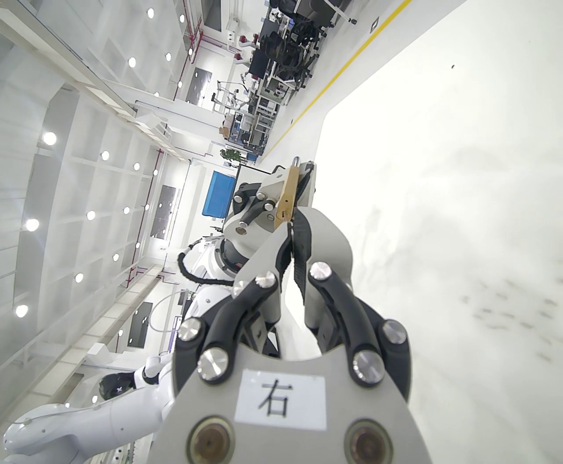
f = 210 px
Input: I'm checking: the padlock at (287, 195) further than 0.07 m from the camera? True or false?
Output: true
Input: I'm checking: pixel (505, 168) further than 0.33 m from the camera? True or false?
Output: false
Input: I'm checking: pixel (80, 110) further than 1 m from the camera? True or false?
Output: true
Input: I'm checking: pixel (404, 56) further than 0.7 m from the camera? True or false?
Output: false
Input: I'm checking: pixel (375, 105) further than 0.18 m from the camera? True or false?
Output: true
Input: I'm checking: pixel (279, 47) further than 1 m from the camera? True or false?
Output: true
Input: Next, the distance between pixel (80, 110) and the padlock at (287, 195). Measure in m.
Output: Just about 4.65 m.
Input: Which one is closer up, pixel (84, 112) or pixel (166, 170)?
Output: Pixel (84, 112), I think.
